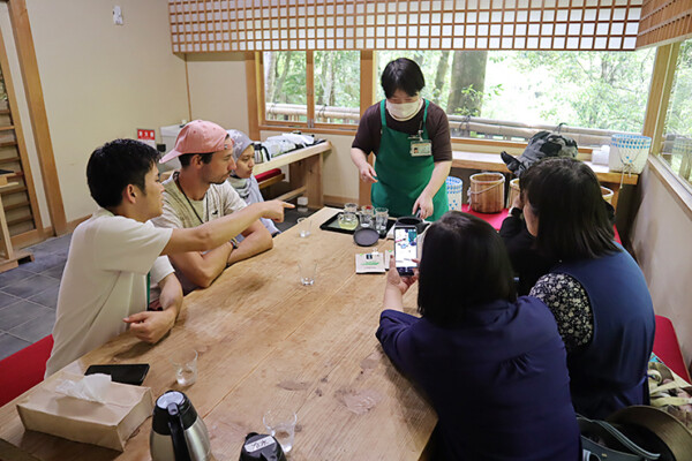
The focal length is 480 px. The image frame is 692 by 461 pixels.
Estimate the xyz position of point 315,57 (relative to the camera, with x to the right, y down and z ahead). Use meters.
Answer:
(-0.31, -1.76, 4.88)

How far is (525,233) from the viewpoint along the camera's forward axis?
5.74ft

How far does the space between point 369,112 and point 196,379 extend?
188cm

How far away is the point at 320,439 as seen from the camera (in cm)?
105

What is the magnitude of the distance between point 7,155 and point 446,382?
4298mm

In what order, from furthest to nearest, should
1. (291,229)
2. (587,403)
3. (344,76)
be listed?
(344,76)
(291,229)
(587,403)

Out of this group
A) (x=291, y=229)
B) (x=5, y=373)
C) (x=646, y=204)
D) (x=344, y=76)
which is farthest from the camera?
(x=344, y=76)

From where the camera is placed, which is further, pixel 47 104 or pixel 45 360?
pixel 47 104

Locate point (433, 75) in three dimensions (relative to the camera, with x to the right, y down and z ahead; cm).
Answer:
(82, -146, 452)

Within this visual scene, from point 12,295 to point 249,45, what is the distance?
10.3 ft

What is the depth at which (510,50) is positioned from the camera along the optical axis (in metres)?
3.98

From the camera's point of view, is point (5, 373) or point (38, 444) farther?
point (5, 373)

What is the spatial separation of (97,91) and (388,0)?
9.29ft

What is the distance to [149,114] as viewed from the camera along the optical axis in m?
5.05

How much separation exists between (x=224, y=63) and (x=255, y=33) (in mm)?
565

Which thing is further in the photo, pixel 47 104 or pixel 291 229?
pixel 47 104

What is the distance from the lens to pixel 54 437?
104 cm

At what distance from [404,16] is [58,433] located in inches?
163

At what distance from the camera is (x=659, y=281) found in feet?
8.44

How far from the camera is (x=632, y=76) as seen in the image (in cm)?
384

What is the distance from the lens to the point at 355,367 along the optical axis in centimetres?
129

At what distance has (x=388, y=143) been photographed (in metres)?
2.69

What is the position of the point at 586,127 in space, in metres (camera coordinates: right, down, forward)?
(2.07, -0.89, 4.13)
